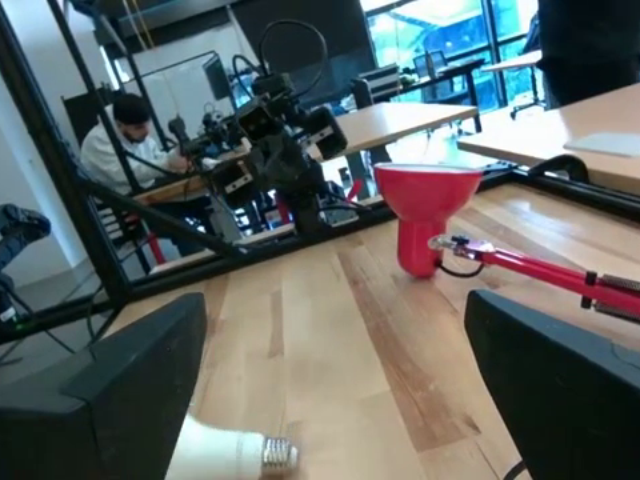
Relative to the camera, the spot at [135, 279] sits at a depth of 81.8 centimeters.
Looking through the camera, the spot at [392, 383] is about 37.1 centimeters away.
The camera sees the spot at [282, 171] at a depth of 55.4 centimeters.
For the spot at [398, 122] versus the spot at [303, 178], the deeper object is the spot at [398, 122].
The segment joining the spot at [282, 171] and the spot at [392, 383] has a length of 29.8 centimeters.
Measured from the camera, the spot at [256, 331] is 52.5 centimeters away.
